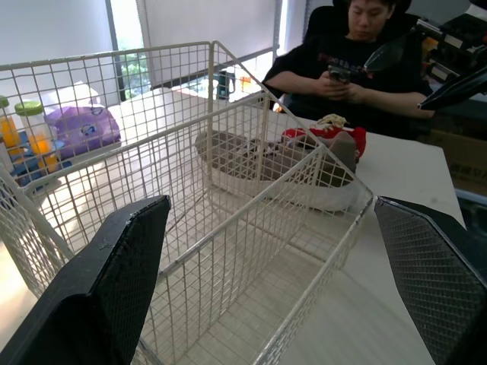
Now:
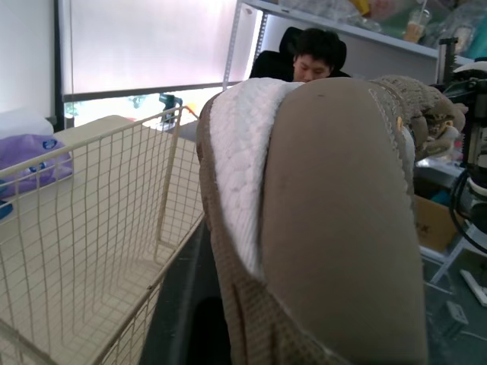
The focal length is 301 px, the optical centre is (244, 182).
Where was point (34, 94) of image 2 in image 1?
[97, 80]
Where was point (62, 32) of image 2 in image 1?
[113, 19]
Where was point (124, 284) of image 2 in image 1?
hidden
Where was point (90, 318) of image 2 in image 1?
hidden
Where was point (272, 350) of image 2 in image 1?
moved
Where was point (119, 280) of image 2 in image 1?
hidden
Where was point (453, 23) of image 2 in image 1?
out of view
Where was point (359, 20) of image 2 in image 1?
out of view
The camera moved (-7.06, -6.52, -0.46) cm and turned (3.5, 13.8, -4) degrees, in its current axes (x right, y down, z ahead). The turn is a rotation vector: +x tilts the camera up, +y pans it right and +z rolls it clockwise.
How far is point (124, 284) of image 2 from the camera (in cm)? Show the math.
Match in image 1: hidden, so can't triangulate
Depth by eye ~ 36.4 cm
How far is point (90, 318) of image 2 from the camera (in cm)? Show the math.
Match in image 1: hidden, so can't triangulate
Depth by eye ~ 32.0 cm
